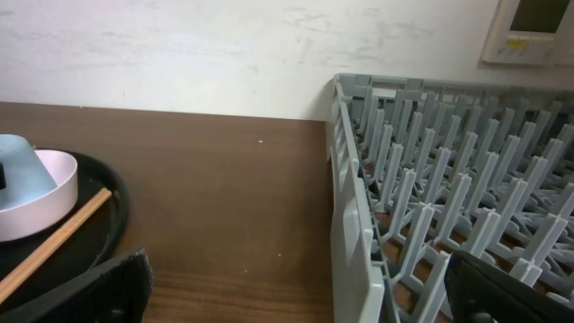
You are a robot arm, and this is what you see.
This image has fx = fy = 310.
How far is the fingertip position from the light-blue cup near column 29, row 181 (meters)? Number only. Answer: 0.338
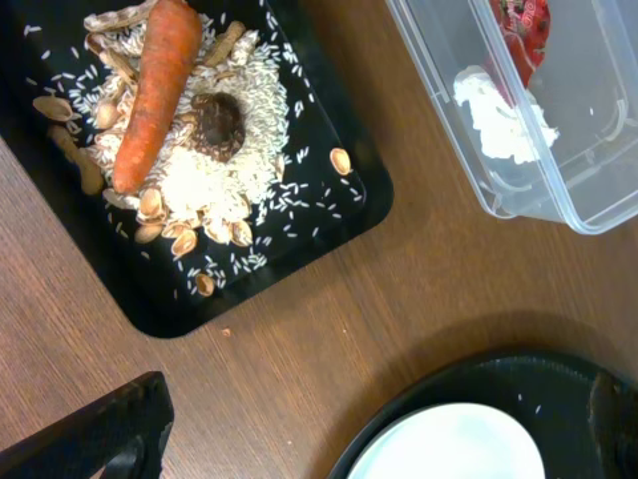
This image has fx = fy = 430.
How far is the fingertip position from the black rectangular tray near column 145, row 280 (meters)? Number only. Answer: 0.254
